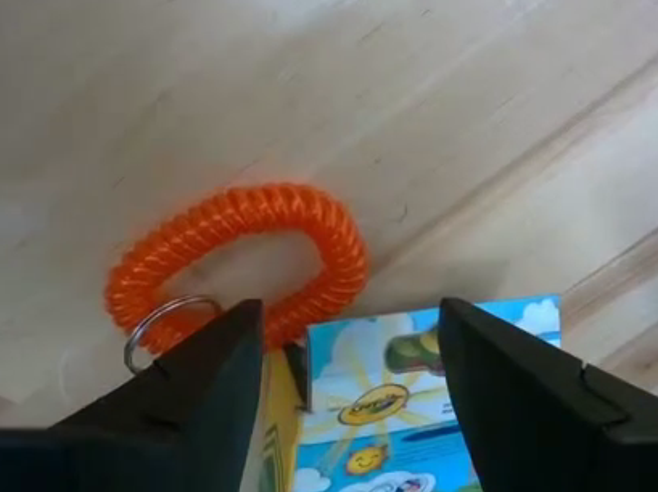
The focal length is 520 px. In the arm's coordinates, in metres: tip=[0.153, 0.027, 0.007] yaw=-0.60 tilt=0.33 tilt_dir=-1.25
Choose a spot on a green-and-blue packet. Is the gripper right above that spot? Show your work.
Green-and-blue packet: at (409, 401)
Where the gripper would land: (337, 280)
Gap right in the picture: about 0.015 m
Gap up in the picture: about -0.031 m
Picture right, in the arm's axes = (cos(yaw), sin(yaw)) = (cos(-0.60), sin(-0.60)) = (0.825, -0.565)
Picture up, in the arm's axes = (-sin(yaw), cos(yaw)) = (0.565, 0.825)
Move = gap right * picture right + gap up * picture up = 0.015 * (0.825, -0.565) + (-0.031) * (0.565, 0.825) = (-0.005, -0.034) m
New position = tip + move = (0.153, 0.027) + (-0.005, -0.034) = (0.148, -0.007) m
Distance to move = sqrt((-0.005)^2 + (-0.034)^2) = 0.034 m
Lined up (within 0.02 m)? 0.034 >= 0.02, so no
